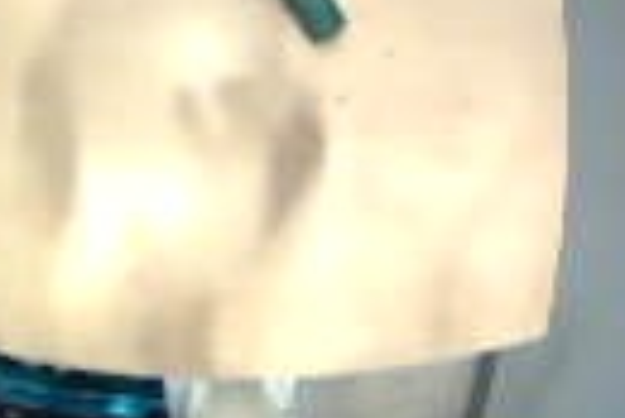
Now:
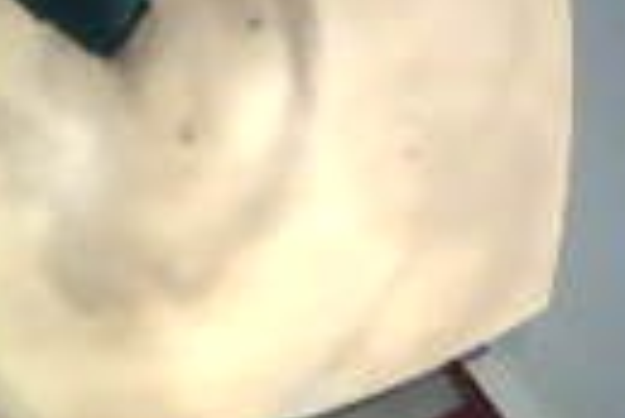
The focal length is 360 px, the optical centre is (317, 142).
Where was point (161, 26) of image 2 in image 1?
[335, 41]
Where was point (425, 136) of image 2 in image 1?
[459, 147]
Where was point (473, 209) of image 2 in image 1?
[485, 211]
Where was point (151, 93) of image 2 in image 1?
[320, 73]
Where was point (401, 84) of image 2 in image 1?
[450, 111]
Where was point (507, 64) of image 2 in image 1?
[513, 119]
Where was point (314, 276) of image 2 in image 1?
[376, 223]
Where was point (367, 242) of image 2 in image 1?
[414, 209]
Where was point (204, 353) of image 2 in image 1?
[280, 265]
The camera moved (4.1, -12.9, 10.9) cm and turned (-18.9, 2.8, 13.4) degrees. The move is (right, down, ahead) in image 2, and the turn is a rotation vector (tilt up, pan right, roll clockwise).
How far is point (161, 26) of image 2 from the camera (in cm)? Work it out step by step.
Same point in image 1: (335, 41)
Lens distortion: too large to triangulate
Depth by eye ≈ 15.4 cm
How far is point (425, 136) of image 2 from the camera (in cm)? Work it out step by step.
Same point in image 1: (459, 147)
Lens distortion: small
Corrected for the turn = (459, 147) rotated by (18.9, -2.8, -13.4) degrees = (431, -7)
Disparity in y = -7 − 136 = -143 px
Pixels from centre = -7 − 142 = -149 px
Depth = (focal length × move down − pixels from centre × move ahead) / disparity = (360 × (-12.9) − (-149) × 10.9) / (-143) = (-4644 − (-1624.1)) / (-143) = -3019.9 / (-143) = 21.1 cm
